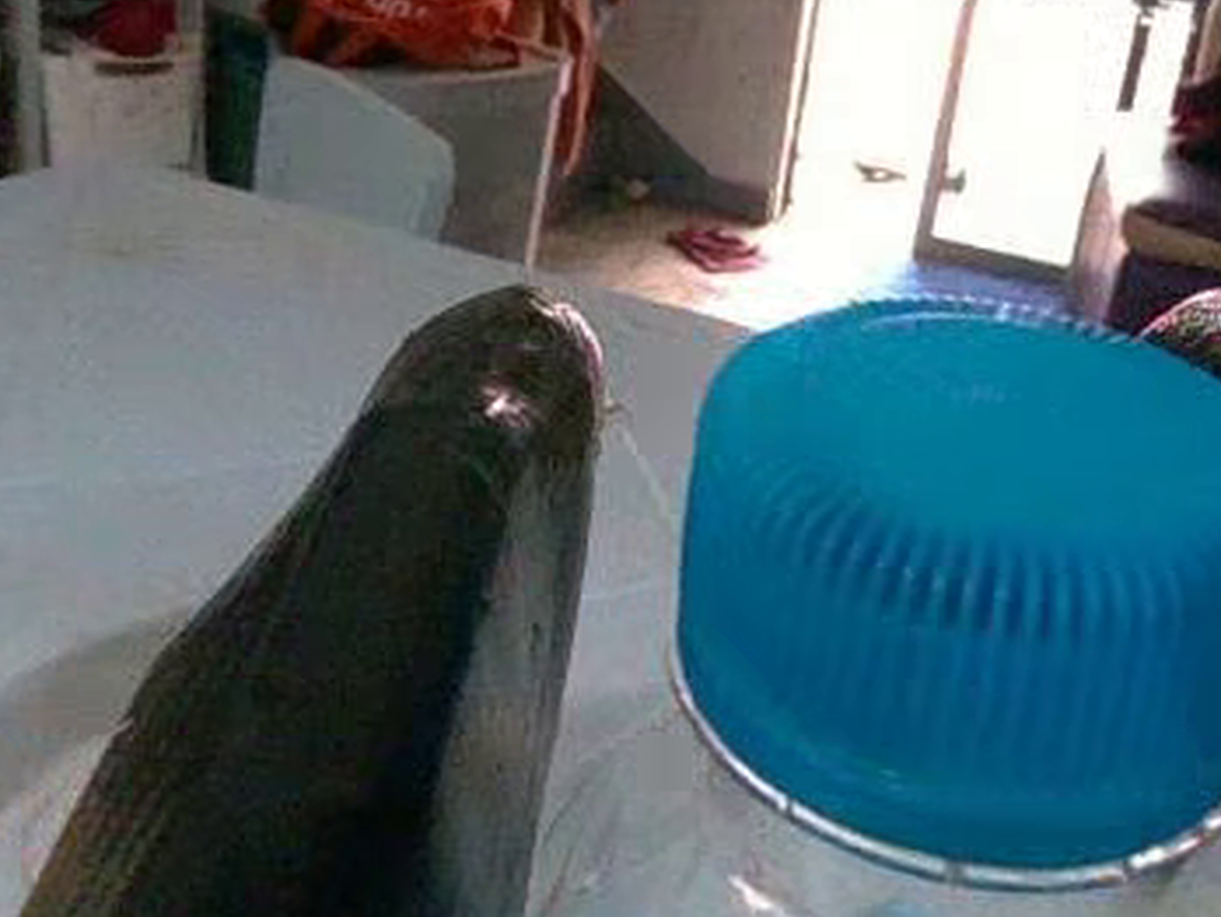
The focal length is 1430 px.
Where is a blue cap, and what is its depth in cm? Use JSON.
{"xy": [1002, 547], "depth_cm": 6.1}
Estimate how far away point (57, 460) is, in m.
0.462
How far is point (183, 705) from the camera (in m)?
0.061
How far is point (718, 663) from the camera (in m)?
0.067
